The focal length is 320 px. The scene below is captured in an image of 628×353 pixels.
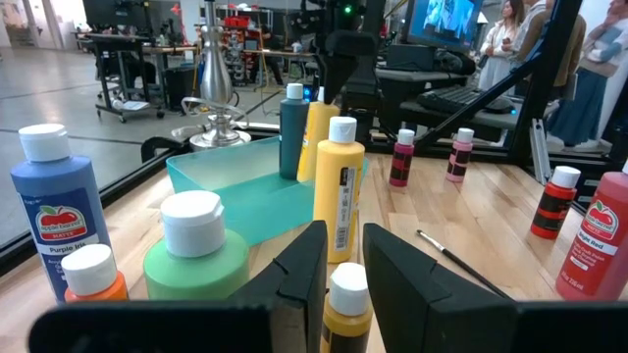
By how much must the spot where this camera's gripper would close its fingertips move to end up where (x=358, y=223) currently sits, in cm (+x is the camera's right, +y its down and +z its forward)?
(5.0, 4.3, 34.8)

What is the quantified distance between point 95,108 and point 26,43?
8.938ft

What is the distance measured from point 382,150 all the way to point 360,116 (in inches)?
3.75

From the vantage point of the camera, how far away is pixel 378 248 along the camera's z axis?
87 millimetres

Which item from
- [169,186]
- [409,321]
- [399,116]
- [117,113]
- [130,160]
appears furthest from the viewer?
[117,113]

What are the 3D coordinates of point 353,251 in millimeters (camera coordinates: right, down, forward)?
(46, 89, 393)

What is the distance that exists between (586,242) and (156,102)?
4.06 meters

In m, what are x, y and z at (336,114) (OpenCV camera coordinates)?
(0.030, -0.104, 0.506)

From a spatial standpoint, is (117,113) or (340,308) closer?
(340,308)

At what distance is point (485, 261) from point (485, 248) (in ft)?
0.10

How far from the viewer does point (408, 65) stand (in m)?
1.14

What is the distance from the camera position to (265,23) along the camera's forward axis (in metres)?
4.62

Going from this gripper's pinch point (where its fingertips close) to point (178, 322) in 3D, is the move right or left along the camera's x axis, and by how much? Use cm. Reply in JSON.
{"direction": "left", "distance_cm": 2.6}

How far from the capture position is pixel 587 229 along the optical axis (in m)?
0.32

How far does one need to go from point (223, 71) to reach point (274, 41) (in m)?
4.50

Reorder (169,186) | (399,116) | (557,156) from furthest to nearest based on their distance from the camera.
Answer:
1. (399,116)
2. (557,156)
3. (169,186)

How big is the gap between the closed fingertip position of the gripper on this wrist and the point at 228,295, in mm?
67

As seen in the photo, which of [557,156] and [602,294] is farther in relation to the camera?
[557,156]

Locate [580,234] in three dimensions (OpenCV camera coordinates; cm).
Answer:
(27.5, 5.8, 32.8)

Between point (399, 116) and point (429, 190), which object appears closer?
point (429, 190)

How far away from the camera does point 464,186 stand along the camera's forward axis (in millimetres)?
588

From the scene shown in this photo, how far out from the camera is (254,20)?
454.6 cm

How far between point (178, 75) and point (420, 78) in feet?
10.73

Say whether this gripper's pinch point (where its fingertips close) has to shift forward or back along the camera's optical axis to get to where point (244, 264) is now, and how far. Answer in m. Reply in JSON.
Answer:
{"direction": "forward", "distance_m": 0.038}

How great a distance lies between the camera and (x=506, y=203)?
0.54 metres

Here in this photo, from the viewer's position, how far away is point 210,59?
0.61m

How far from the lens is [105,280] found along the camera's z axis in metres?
0.21
